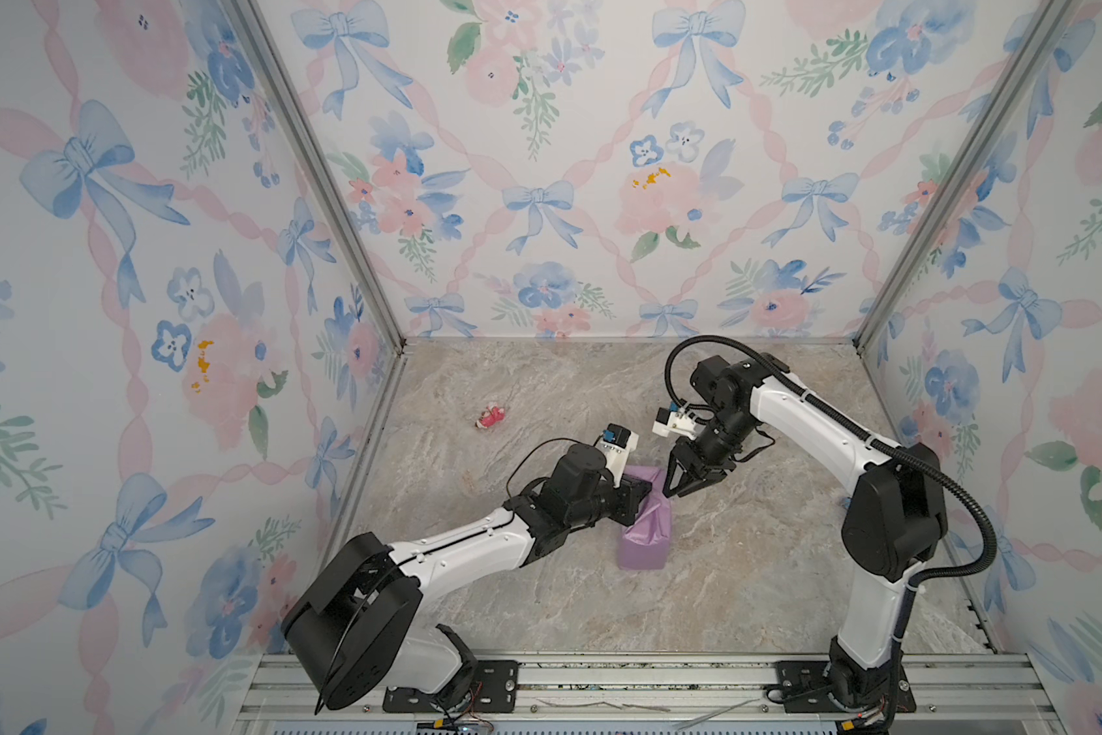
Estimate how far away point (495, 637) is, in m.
0.805
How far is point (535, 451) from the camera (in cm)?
74.3
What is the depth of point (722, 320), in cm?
124.6
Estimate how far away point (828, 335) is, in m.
1.295
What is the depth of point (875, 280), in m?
1.149
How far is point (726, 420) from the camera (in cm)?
73.1
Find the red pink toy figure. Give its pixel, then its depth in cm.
(491, 414), 106.2 cm
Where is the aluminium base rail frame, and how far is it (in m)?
(997, 690), 0.774 m
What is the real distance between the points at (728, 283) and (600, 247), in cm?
32.1
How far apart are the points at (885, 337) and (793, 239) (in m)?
0.372
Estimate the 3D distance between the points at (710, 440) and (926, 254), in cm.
72.3
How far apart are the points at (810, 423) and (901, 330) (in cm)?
74.9
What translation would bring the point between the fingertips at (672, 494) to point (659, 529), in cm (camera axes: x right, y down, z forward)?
-2.5, 4.8, -3.6
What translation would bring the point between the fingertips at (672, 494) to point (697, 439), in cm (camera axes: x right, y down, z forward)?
3.4, -9.6, -4.3
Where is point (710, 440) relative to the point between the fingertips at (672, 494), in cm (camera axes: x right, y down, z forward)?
4.9, -9.8, -7.1
